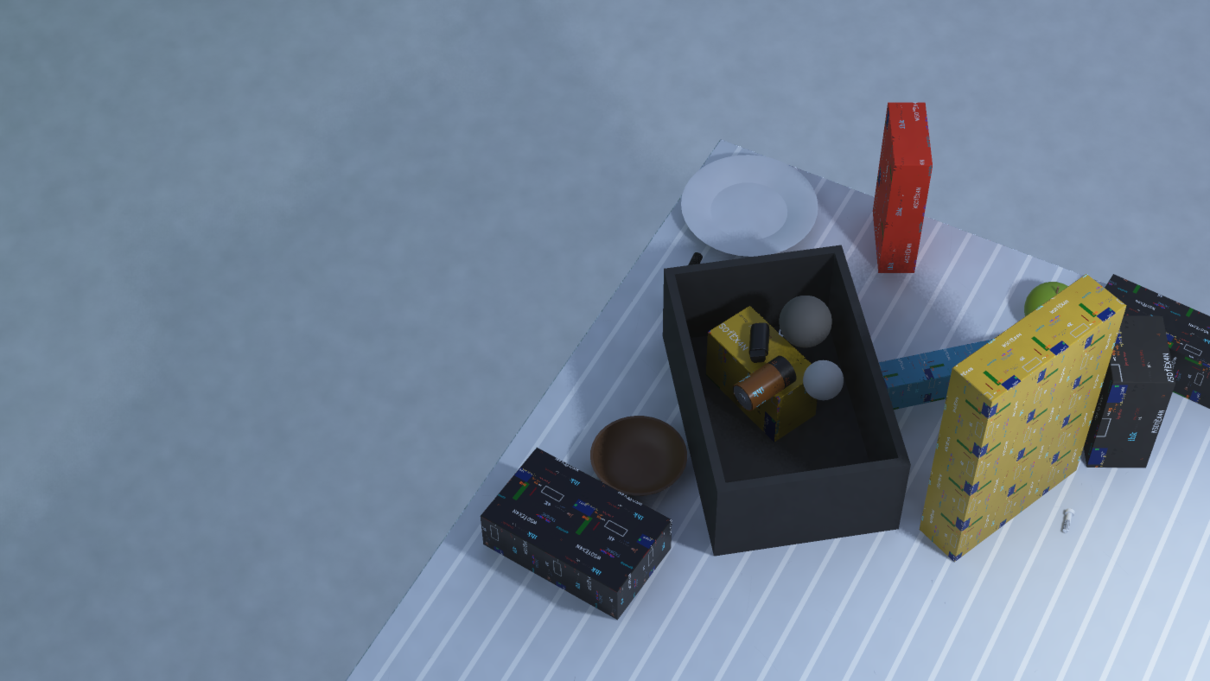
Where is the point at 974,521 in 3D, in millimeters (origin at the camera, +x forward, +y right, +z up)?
(2069, 380, -186)

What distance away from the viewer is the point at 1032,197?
3283mm

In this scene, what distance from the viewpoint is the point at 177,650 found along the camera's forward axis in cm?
277.9

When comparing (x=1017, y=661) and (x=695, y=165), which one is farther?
(x=695, y=165)

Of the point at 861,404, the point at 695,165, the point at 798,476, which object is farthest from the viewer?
the point at 695,165

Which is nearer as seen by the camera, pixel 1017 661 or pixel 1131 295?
pixel 1017 661

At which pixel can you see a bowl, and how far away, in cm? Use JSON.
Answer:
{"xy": [639, 455], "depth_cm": 219.5}

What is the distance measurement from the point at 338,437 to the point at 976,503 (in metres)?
1.235

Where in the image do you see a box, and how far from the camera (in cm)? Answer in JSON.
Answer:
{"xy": [576, 532], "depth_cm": 207.2}

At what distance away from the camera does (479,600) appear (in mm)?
2089

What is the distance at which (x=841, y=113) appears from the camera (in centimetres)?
340.6

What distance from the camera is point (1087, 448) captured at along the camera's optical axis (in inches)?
85.76

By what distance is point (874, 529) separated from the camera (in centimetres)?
212.9

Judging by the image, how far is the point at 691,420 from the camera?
2.147 metres

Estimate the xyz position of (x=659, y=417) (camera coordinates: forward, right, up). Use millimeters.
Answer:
(2231, 61, -86)

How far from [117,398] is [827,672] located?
142.4cm

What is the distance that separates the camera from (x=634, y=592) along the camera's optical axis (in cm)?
208.1

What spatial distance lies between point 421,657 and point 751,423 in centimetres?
45.2

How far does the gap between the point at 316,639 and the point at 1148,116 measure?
5.421 ft
